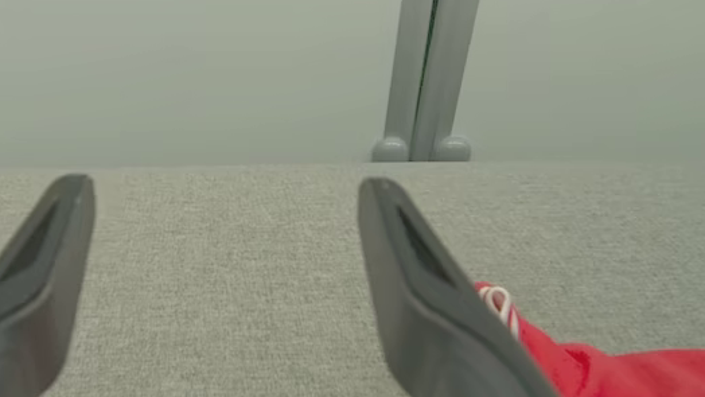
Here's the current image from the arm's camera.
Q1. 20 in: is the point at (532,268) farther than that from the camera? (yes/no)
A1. No.

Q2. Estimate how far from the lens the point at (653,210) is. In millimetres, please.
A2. Approximately 404 mm.

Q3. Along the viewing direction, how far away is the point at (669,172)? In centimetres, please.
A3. Approximately 45.7 cm.

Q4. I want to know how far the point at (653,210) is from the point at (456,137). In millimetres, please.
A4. Approximately 370 mm.

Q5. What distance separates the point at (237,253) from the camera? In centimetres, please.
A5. Approximately 31.7 cm.

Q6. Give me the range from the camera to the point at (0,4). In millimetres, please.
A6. Approximately 579 mm.

